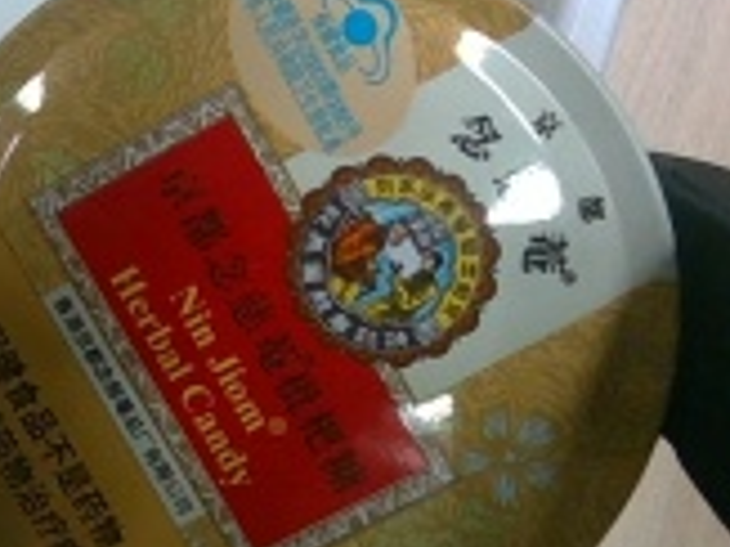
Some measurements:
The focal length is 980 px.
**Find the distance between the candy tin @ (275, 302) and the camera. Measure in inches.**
Roughly 3.3 inches from the viewpoint.

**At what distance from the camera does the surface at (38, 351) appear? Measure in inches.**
I'd say 3.2 inches.

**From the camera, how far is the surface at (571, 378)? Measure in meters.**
Maybe 0.089 meters.

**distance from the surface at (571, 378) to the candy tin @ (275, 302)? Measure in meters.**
I'd say 0.026 meters.

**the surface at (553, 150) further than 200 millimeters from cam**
No.

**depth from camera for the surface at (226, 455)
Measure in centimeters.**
Somewhere near 8.6 centimeters.

